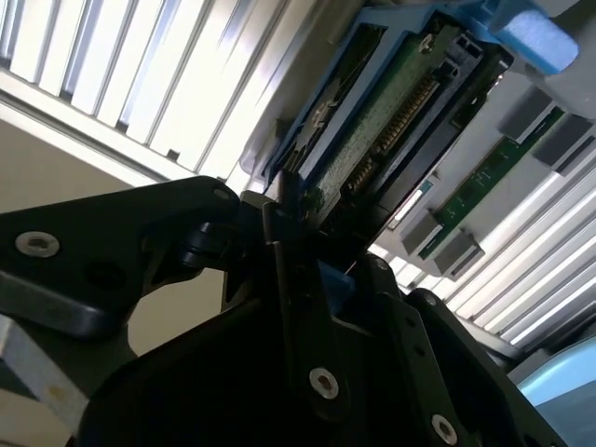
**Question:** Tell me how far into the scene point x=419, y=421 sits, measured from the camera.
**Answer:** about 6.4 cm

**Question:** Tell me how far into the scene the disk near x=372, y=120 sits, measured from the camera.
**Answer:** about 12.2 cm

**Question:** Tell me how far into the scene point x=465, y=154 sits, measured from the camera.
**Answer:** about 27.1 cm

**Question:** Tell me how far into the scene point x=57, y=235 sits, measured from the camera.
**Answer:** about 6.8 cm

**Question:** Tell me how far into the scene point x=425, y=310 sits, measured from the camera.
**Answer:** about 10.6 cm

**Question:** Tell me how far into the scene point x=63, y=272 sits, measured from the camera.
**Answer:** about 6.2 cm

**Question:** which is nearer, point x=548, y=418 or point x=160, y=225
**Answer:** point x=160, y=225

